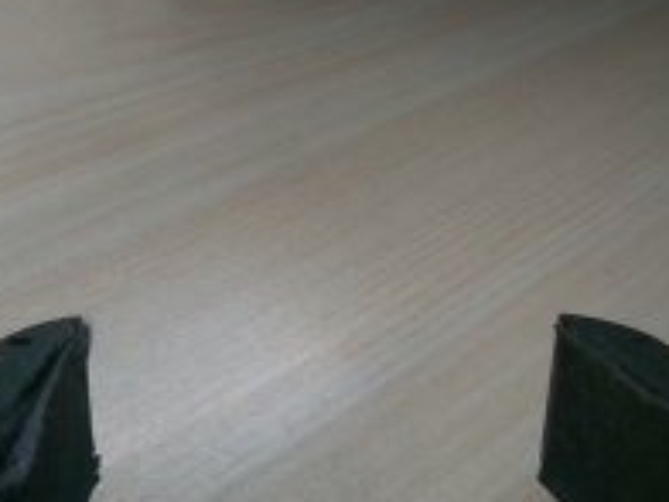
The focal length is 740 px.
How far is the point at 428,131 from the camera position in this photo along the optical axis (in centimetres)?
18.2

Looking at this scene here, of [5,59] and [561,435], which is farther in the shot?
[5,59]

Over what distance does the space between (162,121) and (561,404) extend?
0.109 meters

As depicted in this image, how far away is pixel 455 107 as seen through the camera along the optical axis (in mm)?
189

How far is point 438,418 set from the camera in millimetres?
139

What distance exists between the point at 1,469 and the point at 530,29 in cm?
19.1

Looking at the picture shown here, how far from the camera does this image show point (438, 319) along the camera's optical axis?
0.499ft

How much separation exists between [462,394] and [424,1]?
0.117 m

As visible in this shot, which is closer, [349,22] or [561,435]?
[561,435]

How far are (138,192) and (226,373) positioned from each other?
0.044 meters

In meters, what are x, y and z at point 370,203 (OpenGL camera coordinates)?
(0.007, 0.010, -0.165)

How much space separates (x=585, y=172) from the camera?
0.186 m

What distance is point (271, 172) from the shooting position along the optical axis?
0.537ft

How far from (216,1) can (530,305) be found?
0.108 metres

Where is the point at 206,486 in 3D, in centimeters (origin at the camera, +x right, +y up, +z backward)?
(-2.2, -3.9, -12.0)

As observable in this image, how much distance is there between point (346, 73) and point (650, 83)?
3.44 inches

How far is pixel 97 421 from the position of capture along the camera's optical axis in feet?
0.399

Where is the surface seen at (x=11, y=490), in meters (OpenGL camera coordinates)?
(-0.031, -0.023, -0.066)

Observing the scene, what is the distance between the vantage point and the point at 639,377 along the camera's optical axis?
8.1 cm

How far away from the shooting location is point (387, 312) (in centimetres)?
15.0

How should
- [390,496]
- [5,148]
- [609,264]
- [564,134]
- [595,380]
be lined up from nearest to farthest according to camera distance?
[595,380] → [390,496] → [5,148] → [609,264] → [564,134]

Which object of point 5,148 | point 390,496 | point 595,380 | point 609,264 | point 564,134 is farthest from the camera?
point 564,134

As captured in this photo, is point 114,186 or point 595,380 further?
point 114,186
